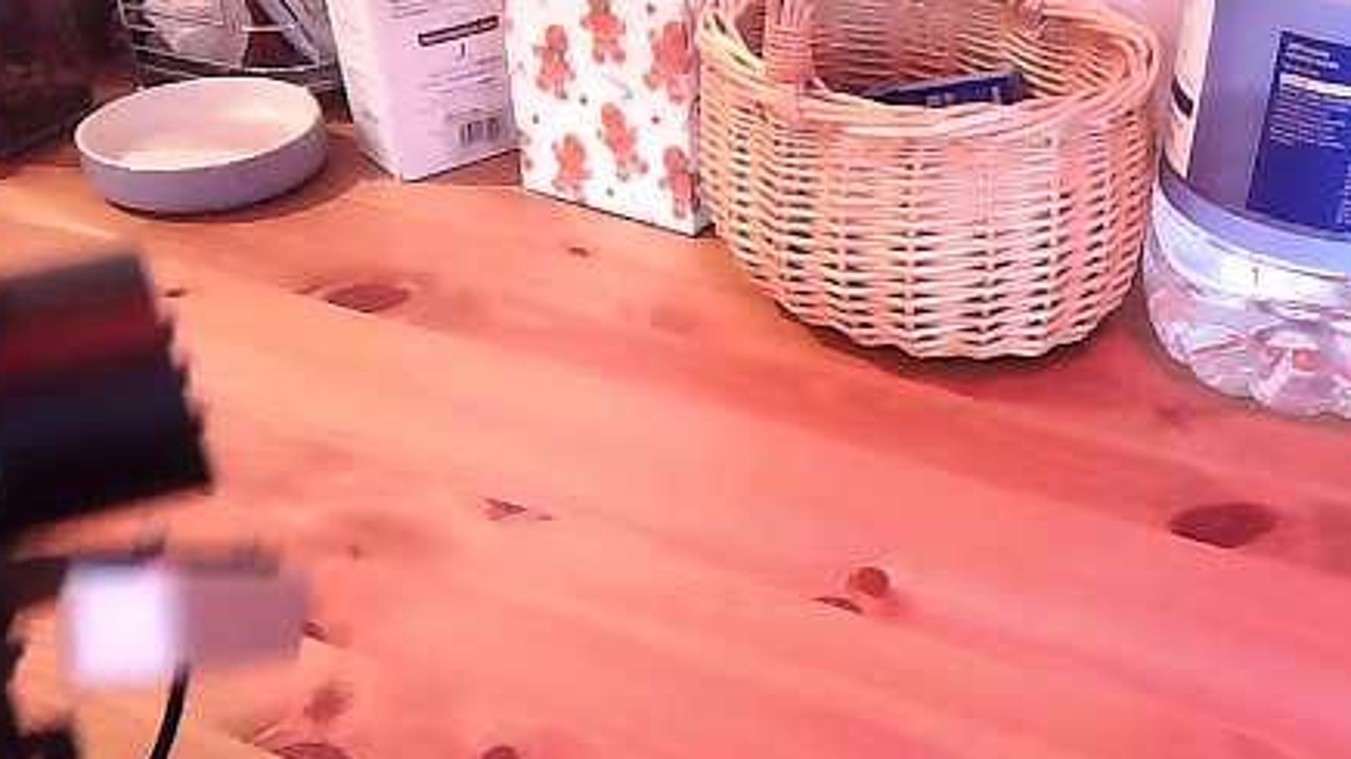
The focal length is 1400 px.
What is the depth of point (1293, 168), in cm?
52.7
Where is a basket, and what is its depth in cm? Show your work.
Location: (912, 227)
Opposite edges: (701, 68), (1157, 68)
Size in the image = 1157 - 701 = 456 px
Physical size ≈ 19.1 cm
Distance = focal length · physical size / size in the image = 1400 · 19.1 / 456 = 58.6 cm
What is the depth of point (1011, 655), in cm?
47.7
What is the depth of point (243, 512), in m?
0.54
